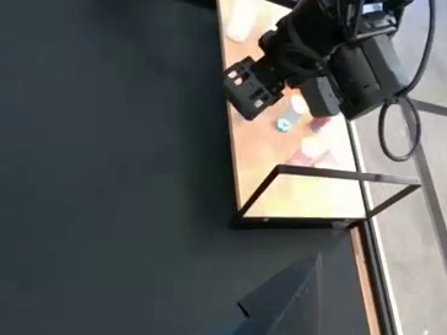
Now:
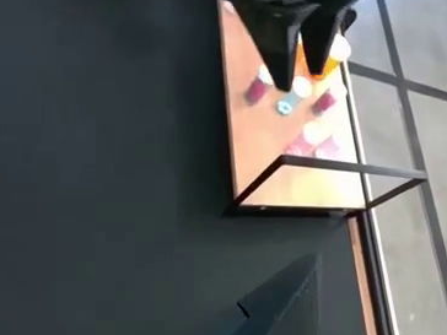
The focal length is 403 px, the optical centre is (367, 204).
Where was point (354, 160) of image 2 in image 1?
[353, 171]
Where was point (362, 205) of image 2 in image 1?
[363, 214]
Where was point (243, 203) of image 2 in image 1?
[246, 214]
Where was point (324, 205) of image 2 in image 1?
[326, 215]
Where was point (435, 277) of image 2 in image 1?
out of view
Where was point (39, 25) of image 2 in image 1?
[57, 58]
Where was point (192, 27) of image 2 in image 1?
[196, 54]
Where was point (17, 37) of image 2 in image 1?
[37, 70]
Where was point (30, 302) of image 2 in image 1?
[46, 311]
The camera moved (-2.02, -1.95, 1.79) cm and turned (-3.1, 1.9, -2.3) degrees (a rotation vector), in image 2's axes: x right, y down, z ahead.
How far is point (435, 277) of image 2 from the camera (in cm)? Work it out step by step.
In image 1: out of view, so can't triangulate
Estimated depth: about 189.4 cm
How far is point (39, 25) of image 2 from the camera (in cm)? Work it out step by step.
In image 1: (57, 58)
Lens distortion: too large to triangulate
Estimated depth: about 46.0 cm
